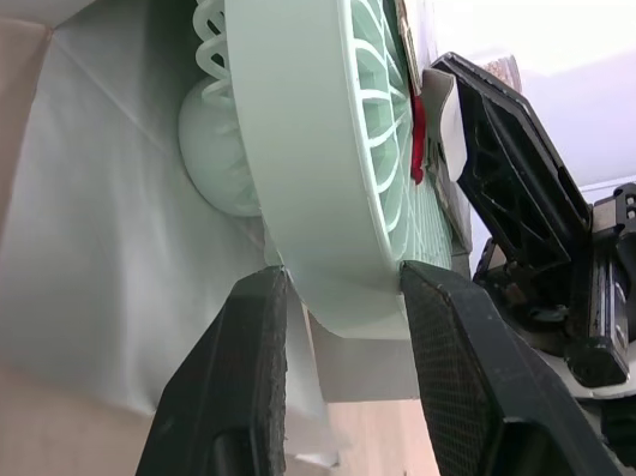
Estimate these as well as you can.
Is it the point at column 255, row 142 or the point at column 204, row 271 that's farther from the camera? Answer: the point at column 204, row 271
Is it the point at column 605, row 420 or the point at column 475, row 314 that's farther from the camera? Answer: the point at column 605, row 420
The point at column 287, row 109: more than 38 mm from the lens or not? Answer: yes
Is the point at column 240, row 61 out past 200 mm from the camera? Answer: no
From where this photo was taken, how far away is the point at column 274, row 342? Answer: approximately 71 mm
